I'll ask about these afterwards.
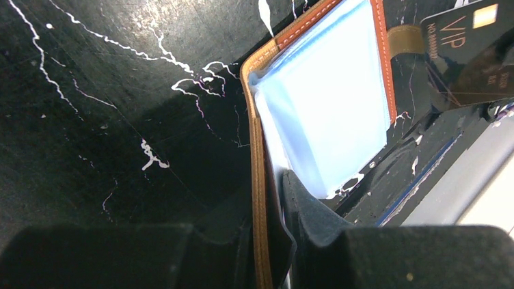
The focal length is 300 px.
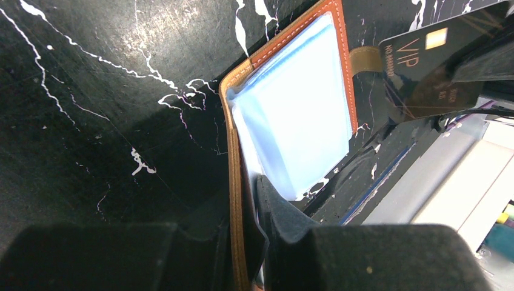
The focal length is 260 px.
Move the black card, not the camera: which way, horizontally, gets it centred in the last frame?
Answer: left
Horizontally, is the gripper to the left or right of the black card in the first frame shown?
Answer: left
